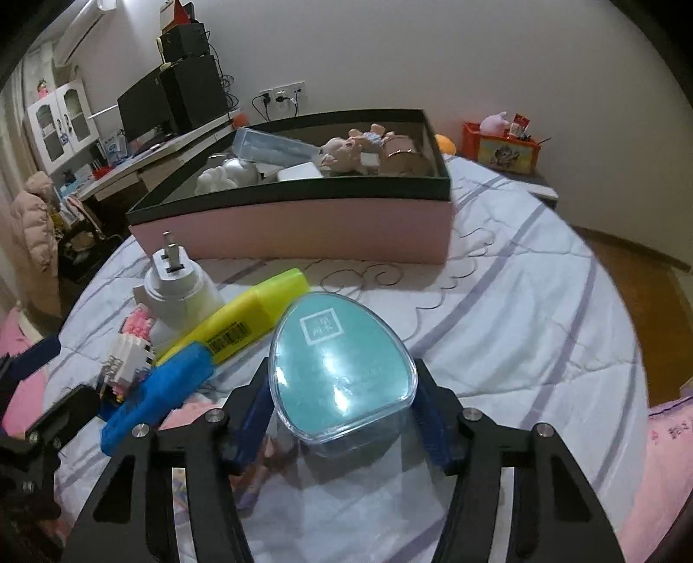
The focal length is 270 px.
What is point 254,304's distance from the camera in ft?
0.45

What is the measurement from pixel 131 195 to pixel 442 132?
227.7 cm

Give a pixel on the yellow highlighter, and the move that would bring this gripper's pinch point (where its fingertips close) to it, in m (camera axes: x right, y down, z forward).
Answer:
(247, 321), offset (-0.052, -0.023, 0.009)

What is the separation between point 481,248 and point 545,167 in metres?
1.39

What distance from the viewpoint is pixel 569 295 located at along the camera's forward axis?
0.12 metres

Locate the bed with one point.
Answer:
(520,329)

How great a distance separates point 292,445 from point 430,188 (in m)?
0.14

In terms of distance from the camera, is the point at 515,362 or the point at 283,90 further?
the point at 283,90

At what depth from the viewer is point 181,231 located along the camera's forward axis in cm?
18.5

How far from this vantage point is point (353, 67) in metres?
0.86

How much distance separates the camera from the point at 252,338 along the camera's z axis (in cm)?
14.3

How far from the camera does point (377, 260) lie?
17.0cm

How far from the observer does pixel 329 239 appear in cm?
16.6

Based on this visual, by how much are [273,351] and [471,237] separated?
154 mm

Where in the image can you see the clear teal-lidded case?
[340, 366]

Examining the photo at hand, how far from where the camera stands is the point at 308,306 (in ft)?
0.38

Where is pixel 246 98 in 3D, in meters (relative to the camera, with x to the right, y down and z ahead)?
(-0.485, -1.018, 1.028)

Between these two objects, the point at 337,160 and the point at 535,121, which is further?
the point at 535,121

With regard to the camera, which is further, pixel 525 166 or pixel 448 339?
pixel 525 166

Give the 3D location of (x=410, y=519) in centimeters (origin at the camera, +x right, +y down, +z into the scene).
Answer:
(2.7, 8.6, 7.4)
